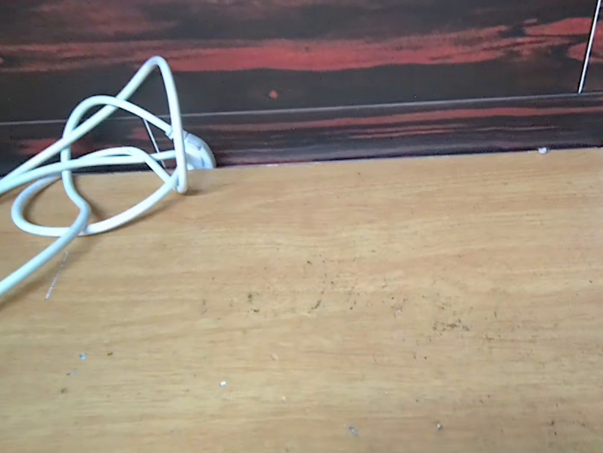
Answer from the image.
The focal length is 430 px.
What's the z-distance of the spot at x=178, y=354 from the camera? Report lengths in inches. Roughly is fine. 11 inches
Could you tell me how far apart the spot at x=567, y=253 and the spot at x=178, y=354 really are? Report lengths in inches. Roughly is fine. 11 inches
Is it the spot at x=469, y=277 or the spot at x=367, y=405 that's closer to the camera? The spot at x=367, y=405
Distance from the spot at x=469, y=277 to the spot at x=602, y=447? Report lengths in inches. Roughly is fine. 5 inches
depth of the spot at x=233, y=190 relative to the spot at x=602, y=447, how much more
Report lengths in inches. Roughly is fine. 10 inches
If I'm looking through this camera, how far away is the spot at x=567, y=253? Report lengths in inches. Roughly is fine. 11 inches
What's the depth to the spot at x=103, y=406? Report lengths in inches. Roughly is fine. 10 inches
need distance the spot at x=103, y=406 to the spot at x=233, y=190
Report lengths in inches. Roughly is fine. 8 inches
